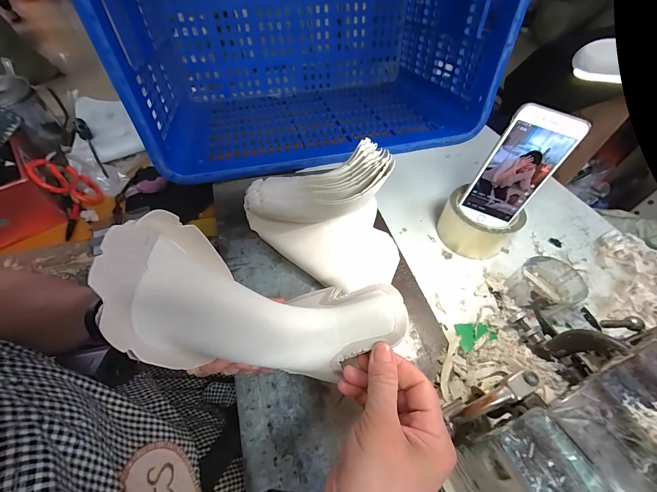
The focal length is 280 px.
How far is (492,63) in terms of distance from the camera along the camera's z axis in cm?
50.3

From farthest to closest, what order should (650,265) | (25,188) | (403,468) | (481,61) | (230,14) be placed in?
(230,14), (481,61), (25,188), (650,265), (403,468)

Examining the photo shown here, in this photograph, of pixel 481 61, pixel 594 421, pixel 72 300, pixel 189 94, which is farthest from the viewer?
pixel 189 94

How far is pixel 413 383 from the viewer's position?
207mm

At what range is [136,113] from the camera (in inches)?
15.61

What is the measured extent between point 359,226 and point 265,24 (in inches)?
22.61

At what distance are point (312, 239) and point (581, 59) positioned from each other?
292 mm

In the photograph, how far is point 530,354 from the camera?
31.9 centimetres

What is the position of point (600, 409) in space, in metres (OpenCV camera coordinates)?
(0.176, 0.106, 0.184)

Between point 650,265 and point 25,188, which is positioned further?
point 25,188

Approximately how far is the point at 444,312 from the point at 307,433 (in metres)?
0.219

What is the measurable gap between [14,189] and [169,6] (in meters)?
0.465

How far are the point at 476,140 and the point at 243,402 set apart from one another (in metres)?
0.608

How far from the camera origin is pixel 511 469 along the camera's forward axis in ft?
0.611

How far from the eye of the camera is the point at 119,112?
0.698 metres

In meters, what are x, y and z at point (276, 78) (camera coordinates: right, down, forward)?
(-0.137, -0.446, 0.755)

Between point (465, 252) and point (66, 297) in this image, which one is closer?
point (66, 297)

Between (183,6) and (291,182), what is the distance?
0.594 metres

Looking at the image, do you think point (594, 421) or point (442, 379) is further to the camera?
point (442, 379)

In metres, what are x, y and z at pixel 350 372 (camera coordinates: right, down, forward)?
(0.018, 0.100, 0.224)

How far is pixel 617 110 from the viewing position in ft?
3.501

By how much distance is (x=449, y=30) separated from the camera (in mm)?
594

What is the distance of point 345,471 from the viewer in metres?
0.162
